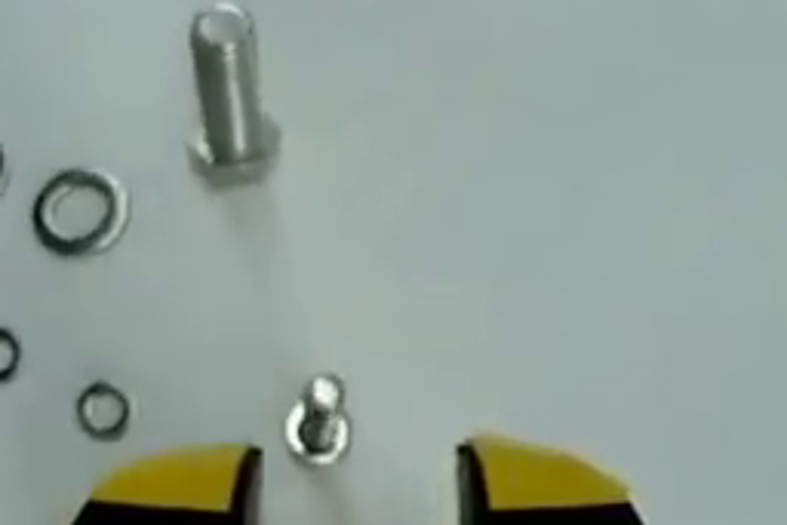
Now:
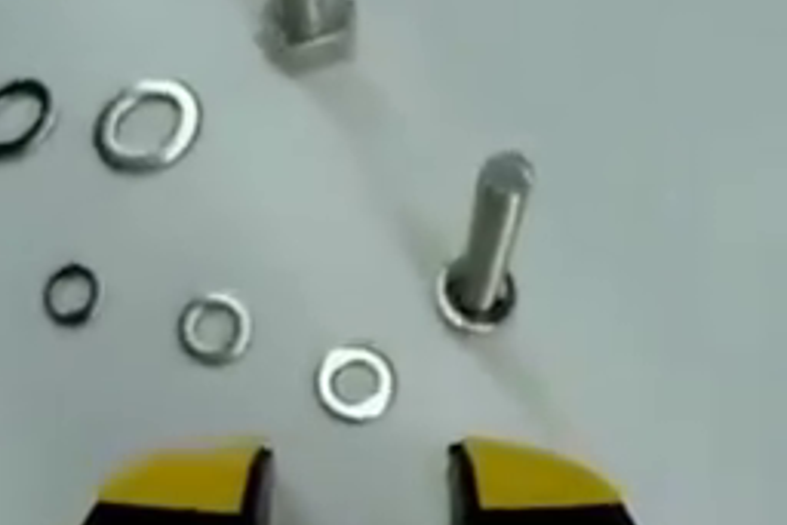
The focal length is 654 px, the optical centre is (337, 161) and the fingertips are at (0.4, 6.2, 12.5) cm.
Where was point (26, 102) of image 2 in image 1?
out of view
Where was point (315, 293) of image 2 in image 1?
[193, 398]
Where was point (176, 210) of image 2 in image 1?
[94, 296]
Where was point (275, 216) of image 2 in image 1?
[173, 323]
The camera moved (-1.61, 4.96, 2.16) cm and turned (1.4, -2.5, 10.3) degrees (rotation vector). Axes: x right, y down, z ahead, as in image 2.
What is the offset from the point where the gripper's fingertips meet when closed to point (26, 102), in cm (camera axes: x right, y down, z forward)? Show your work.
In image 1: out of view, so can't triangulate
Depth ≈ 21.4 cm
Right of the camera ≈ -11.1 cm
Down from the camera ≈ -2.1 cm
From the fingertips = (right, down, depth) - fingertips = (-11.1, -2.1, 21.4) - (0.4, 6.2, 12.5) = (-11.5, -8.3, 8.9) cm
Would closing now pinch that exact spot? no
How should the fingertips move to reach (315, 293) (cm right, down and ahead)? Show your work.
In image 1: (193, 398)
Lens distortion: too large to triangulate
Depth ≈ 16.5 cm
Right of the camera = (x - centre x) · depth / focal length = (315 - 337) · 16.5 / 654 = -0.6 cm
Down from the camera = (y - centre y) · depth / focal length = (293 - 161) · 16.5 / 654 = 3.3 cm
From the fingertips = (right, down, depth) - fingertips = (-0.6, 3.3, 16.5) - (0.4, 6.2, 12.5) = (-1.0, -2.9, 4.0) cm
Would closing now pinch that exact spot? no
